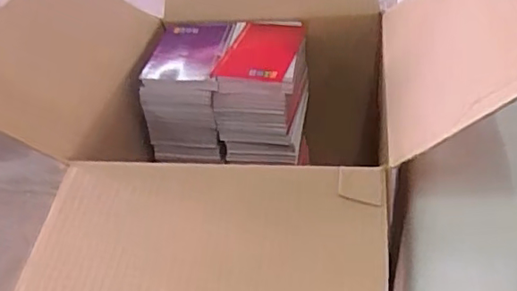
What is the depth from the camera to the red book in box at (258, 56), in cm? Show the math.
Edges: (212, 75), (303, 28)
Actual span across the view ≈ 11.6 cm
Span in the image = √((303 - 212)² + (75 - 28)²) = 102 px
Focal length ≈ 570 px
Depth = focal length · actual span / span in the image = 570 · 11.6 / 102 = 64.8 cm
